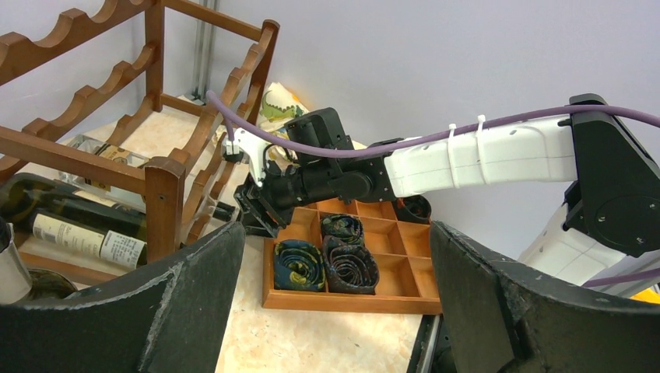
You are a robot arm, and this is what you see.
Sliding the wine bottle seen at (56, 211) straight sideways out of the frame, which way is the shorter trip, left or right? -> left
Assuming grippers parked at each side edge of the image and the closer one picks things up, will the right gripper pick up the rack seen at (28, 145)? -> no
